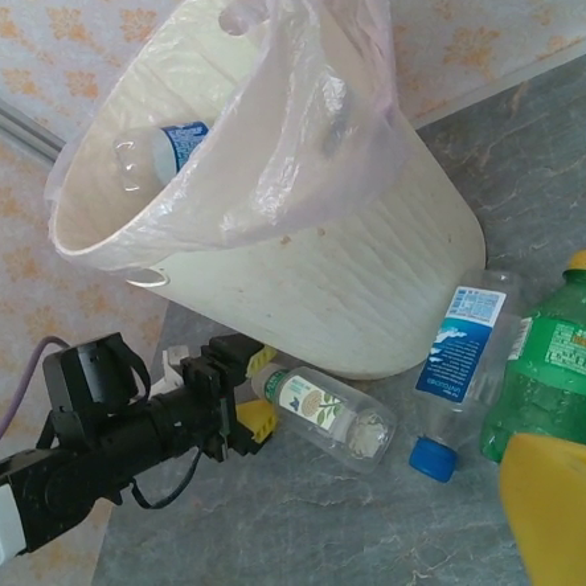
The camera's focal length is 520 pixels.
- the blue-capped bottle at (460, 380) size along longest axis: 16.2 cm.
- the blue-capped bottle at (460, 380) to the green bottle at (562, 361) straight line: 6.8 cm.
